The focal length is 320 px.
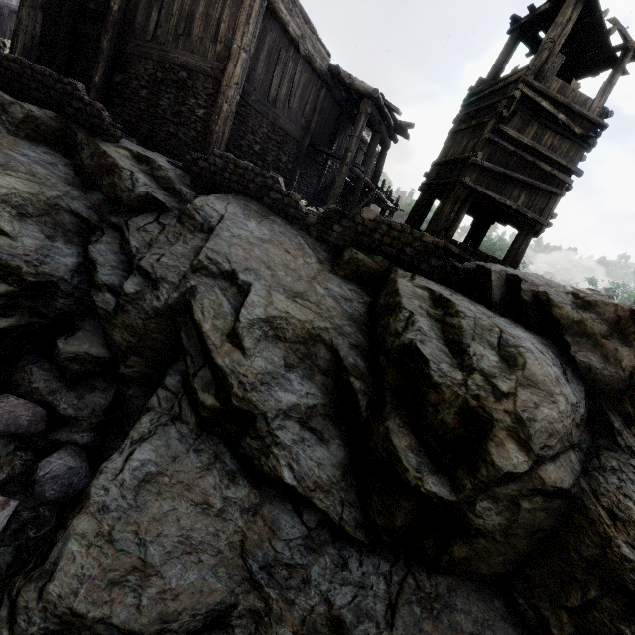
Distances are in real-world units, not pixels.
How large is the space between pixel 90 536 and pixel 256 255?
4.55 meters

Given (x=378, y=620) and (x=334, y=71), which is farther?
(x=334, y=71)

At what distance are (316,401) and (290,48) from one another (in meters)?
11.8

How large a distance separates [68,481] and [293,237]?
555 centimetres

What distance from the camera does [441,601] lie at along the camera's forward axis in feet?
12.9

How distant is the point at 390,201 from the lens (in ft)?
70.4

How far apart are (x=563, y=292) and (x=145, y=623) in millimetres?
7080

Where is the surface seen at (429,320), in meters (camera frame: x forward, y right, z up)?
(4.77, 1.68, -0.05)

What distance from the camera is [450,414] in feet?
12.4

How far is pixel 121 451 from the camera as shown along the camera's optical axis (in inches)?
171

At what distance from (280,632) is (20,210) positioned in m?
7.51

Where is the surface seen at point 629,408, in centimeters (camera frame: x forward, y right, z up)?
(433, 426, -124)

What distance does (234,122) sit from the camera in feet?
32.3

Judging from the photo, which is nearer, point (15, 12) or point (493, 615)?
point (493, 615)

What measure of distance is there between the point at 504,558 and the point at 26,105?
11423 mm

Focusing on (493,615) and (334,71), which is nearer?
(493,615)

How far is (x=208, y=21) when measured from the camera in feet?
29.5

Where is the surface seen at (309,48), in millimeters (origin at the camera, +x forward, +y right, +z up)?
(11211, -298, 9512)

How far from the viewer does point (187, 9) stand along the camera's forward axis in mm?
9117

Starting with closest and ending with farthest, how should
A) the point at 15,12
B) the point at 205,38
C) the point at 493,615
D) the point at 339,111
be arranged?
the point at 493,615, the point at 205,38, the point at 339,111, the point at 15,12

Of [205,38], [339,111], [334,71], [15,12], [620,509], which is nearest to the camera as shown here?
[620,509]

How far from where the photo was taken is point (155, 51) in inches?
384

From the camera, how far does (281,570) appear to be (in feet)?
13.1
